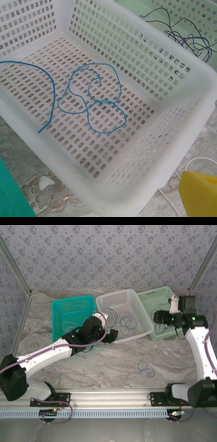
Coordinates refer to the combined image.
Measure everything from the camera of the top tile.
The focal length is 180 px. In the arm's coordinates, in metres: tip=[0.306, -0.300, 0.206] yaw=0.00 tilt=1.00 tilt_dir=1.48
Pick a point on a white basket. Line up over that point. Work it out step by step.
White basket: at (195, 74)
Spot straight below the gripper: (73, 199)
Gap right in the picture ≈ 0.179 m
Gap up in the picture ≈ 0.176 m
Picture right, in the arm's axes = (cos(yaw), sin(yaw)) = (cos(0.00), sin(0.00)) = (1.000, 0.000)
Picture up, in the arm's axes = (-sin(yaw), cos(yaw)) = (0.000, 1.000)
Move = gap right · picture right + gap up · picture up = 0.179 · (1.000, 0.000) + 0.176 · (0.000, 1.000) = (0.179, 0.176) m
New position = tip + move = (0.306, -0.300) + (0.179, 0.176) = (0.485, -0.124) m
Distance to move = √(0.179² + 0.176²) = 0.251 m
Lined up before the move (within 0.02 m)? 0.251 ≥ 0.02, so no
